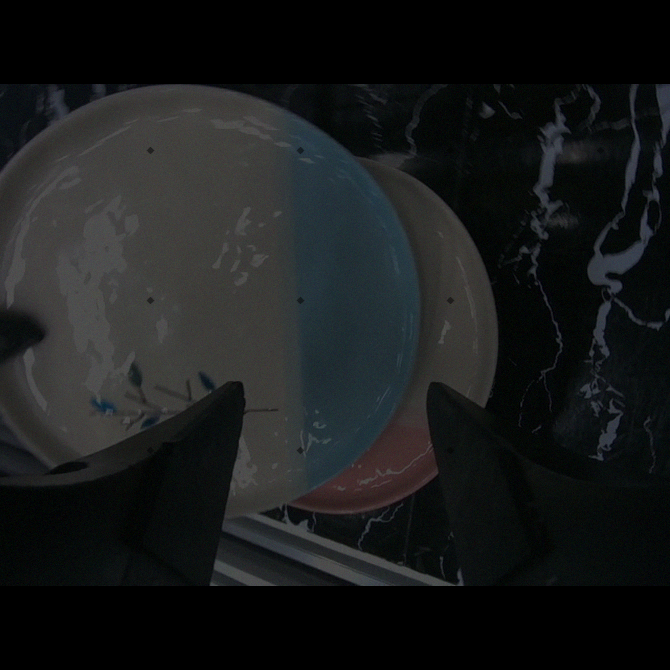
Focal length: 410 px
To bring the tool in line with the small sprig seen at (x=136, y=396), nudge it left.
